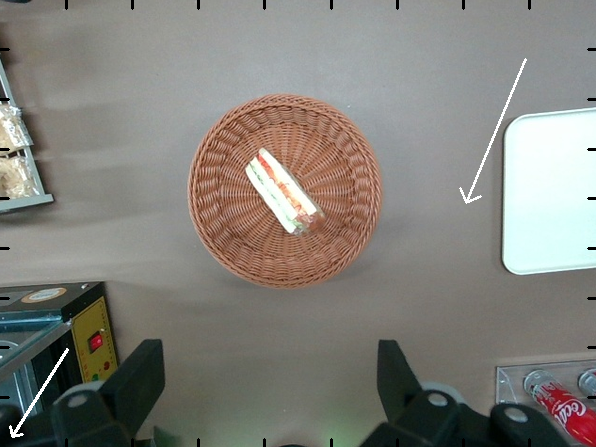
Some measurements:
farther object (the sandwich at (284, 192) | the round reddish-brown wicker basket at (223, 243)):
the round reddish-brown wicker basket
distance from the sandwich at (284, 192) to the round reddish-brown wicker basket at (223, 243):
151 mm
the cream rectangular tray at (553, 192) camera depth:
599 mm
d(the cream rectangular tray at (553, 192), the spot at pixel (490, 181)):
107 mm
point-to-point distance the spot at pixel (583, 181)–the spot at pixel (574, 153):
49 mm
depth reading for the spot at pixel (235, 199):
601 mm
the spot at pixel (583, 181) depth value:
594 mm
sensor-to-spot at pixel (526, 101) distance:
574 mm
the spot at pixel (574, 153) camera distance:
586 mm
